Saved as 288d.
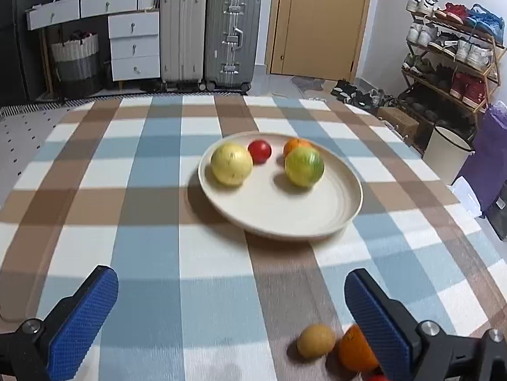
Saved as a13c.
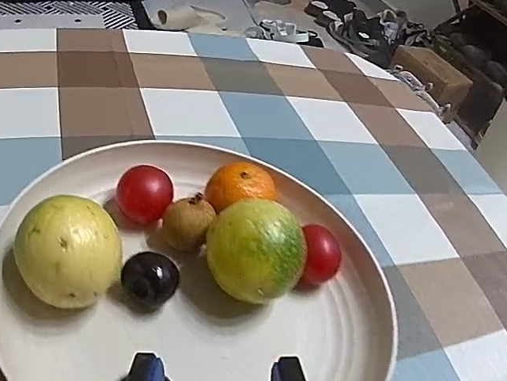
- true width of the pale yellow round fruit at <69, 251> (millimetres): 57
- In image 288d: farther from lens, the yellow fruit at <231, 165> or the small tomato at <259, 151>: small tomato
